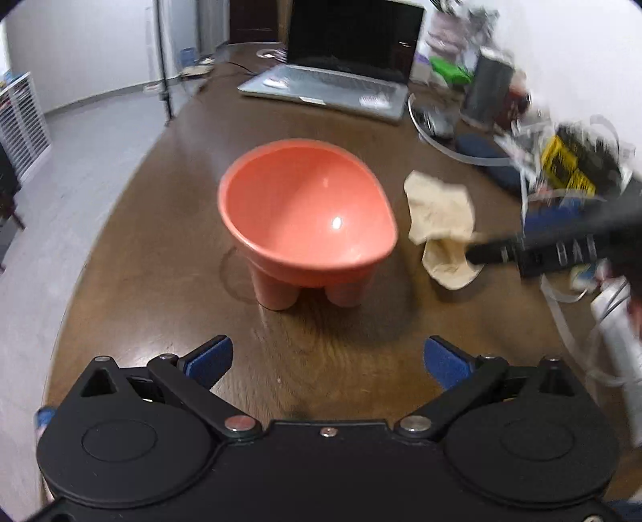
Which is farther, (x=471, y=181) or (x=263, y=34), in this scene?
(x=263, y=34)

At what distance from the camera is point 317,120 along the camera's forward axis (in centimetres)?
49.0

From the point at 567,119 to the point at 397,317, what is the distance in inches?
24.14

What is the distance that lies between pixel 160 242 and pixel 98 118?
313.9 centimetres

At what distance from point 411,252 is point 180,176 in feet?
1.027

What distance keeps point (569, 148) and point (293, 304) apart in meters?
0.539

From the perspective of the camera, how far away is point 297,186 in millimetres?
256

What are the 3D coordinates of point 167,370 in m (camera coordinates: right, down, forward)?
(-0.051, 0.034, 0.082)

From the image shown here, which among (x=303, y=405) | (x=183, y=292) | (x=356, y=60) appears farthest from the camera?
(x=356, y=60)

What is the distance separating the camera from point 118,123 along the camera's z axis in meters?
1.999

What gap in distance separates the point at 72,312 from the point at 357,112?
552 millimetres

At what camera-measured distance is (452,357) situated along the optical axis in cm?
10.3

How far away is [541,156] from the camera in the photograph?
1.499 feet

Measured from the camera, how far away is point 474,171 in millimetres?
442

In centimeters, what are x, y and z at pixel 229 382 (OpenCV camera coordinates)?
(-7.7, 9.2, 21.4)

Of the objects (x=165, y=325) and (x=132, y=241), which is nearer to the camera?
(x=165, y=325)

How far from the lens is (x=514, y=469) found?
0.132 feet

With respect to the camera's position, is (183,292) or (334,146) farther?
(334,146)

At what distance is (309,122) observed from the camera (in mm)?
482

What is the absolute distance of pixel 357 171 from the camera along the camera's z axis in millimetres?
251

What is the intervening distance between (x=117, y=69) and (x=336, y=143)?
3349 millimetres

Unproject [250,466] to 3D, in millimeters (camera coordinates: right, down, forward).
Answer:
(-15, 39, 48)

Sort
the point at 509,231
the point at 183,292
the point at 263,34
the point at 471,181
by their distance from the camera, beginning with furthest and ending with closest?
the point at 263,34, the point at 471,181, the point at 509,231, the point at 183,292
